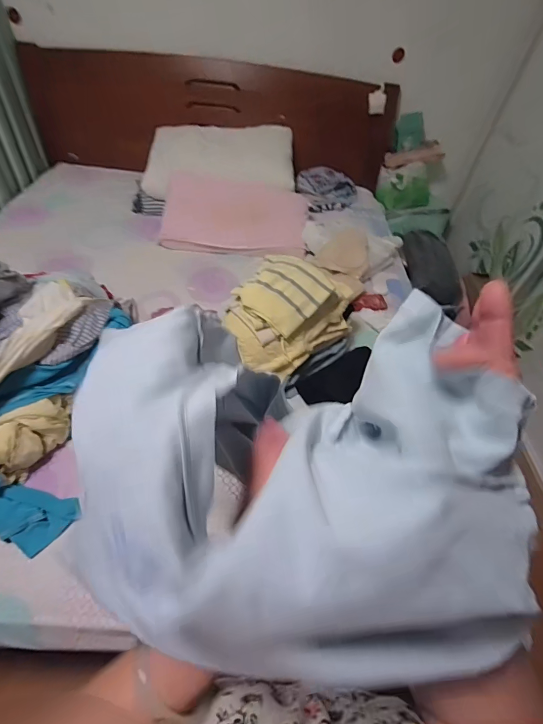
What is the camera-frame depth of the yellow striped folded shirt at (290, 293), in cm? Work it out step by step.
Edge pixels: (258, 341), (326, 274)
Real size across the line of sight ≈ 26.0 cm
Size in pixels = sqrt((326 - 258)^2 + (341 - 274)^2) = 95 px
Focal length ≈ 350 px
Depth = focal length * real size / size in pixels = 350 * 26.0 / 95 = 95.8 cm
